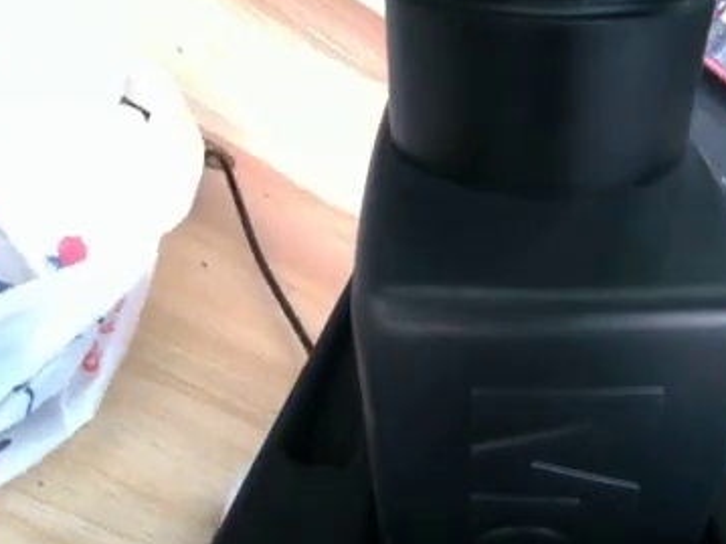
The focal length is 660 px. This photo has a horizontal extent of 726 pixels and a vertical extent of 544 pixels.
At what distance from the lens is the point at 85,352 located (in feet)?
0.83

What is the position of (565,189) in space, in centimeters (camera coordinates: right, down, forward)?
(2.0, -0.8, 6.4)

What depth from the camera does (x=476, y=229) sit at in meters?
0.06

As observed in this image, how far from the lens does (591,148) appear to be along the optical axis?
0.202 ft

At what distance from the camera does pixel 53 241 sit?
33.1 cm

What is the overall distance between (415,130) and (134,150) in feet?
0.97

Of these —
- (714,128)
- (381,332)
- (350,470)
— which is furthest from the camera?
(714,128)

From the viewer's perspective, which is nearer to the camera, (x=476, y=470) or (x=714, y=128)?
(x=476, y=470)

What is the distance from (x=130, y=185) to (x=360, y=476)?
0.27 m

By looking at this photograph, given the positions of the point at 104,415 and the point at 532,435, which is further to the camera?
the point at 104,415

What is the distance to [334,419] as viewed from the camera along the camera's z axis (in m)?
0.09

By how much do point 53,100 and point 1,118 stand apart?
0.03 meters

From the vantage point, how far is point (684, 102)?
0.06m

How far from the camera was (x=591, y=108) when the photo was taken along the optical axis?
0.06m

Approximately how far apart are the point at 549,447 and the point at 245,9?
0.49 m

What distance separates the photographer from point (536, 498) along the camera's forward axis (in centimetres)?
6.5

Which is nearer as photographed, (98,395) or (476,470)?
(476,470)

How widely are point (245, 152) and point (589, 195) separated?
19.44 inches

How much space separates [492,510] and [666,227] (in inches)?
1.32

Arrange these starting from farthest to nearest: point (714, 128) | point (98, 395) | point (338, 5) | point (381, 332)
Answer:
1. point (714, 128)
2. point (338, 5)
3. point (98, 395)
4. point (381, 332)

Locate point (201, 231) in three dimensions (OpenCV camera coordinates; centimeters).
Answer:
(-9.6, -2.4, 41.8)

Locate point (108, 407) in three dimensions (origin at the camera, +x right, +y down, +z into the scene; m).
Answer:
(-0.099, 0.054, 0.277)

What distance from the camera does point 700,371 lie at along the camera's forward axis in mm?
54
